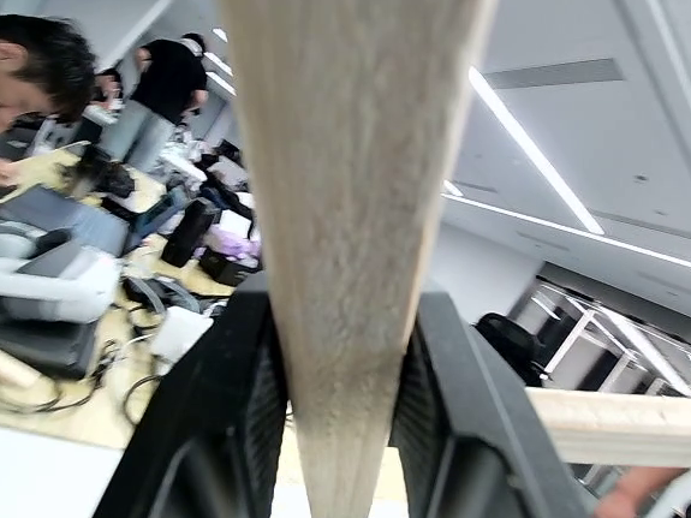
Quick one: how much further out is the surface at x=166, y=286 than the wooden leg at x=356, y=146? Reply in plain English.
The surface at x=166, y=286 is farther from the camera than the wooden leg at x=356, y=146 by 84.7 centimeters.
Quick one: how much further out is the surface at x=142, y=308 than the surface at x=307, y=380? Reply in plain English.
The surface at x=142, y=308 is farther from the camera than the surface at x=307, y=380 by 68.2 centimeters.
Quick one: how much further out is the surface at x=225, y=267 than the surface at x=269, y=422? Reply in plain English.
The surface at x=225, y=267 is farther from the camera than the surface at x=269, y=422 by 110.2 centimeters.
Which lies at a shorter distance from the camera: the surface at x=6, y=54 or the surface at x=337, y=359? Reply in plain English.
Weighing the surface at x=6, y=54 against the surface at x=337, y=359 for camera distance, the nearer is the surface at x=337, y=359.
